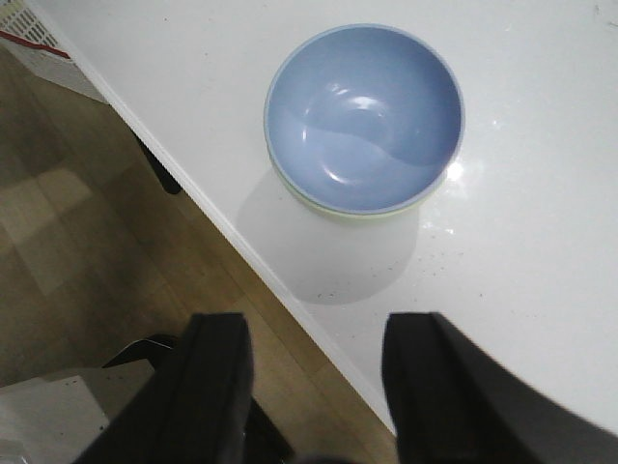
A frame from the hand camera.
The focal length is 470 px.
Q1. please estimate depth for point (82, 317)
Answer in inches. Round it.
A1. 46

Q2. What's the camera's distance to point (575, 162) in inches? Round it.
A2. 15

Q3. Between point (292, 109) and point (352, 196), what's the distance in inches? Round it.
A3. 3

Q4. If you stretched a string from point (142, 126) straight to point (220, 43), how long would it be in inches? Round it.
A4. 4

Q5. If you measured straight from point (184, 449) to point (82, 317) with a ruler, what would you get in inches? Round it.
A5. 48

Q6. camera to point (352, 196) distance pls
Answer in inches. Round it.
A6. 14

Q7. point (142, 126) vs point (292, 109), which is further away
A7. point (142, 126)

